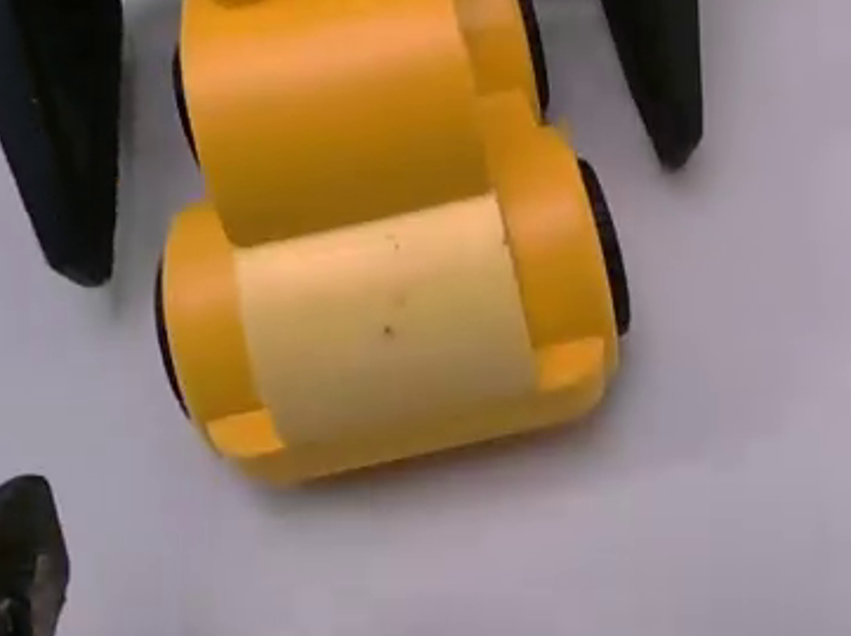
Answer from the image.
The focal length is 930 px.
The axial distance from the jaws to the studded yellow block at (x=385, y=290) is 0.02 m.
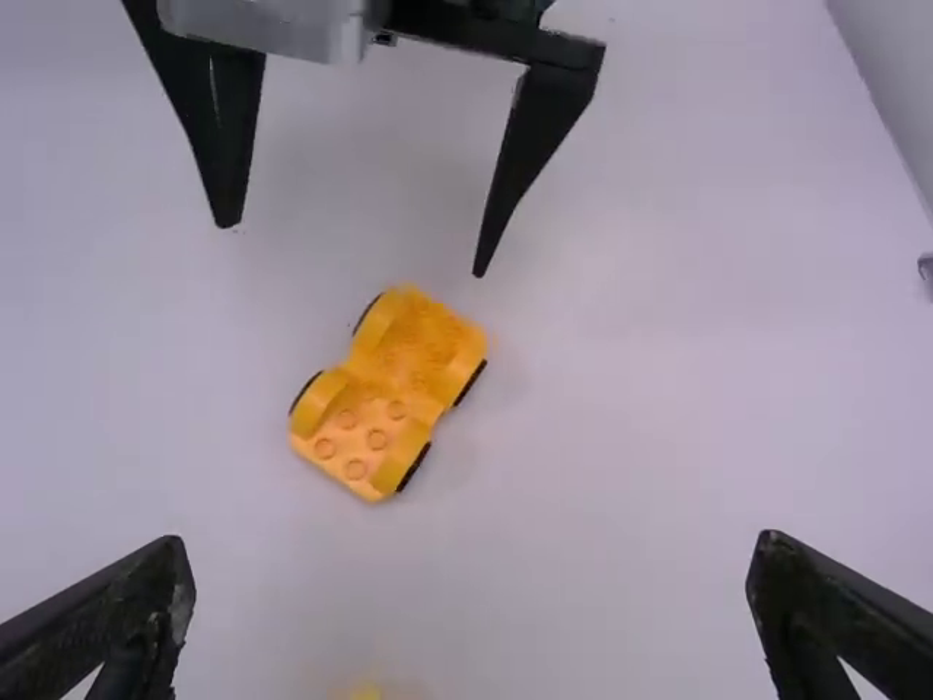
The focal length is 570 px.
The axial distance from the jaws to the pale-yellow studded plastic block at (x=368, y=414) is 0.15 m.
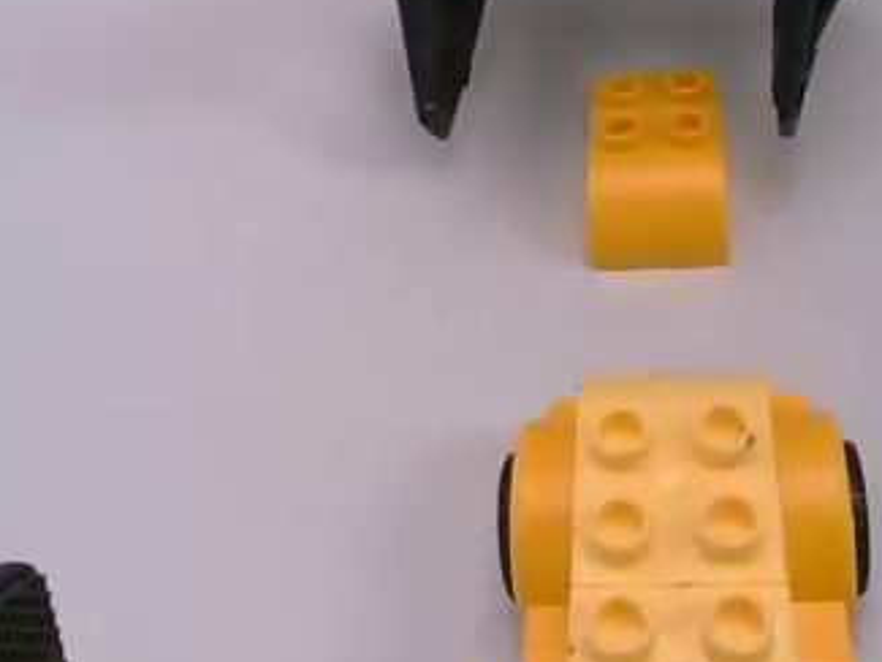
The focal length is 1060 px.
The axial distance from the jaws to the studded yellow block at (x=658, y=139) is 0.16 m.
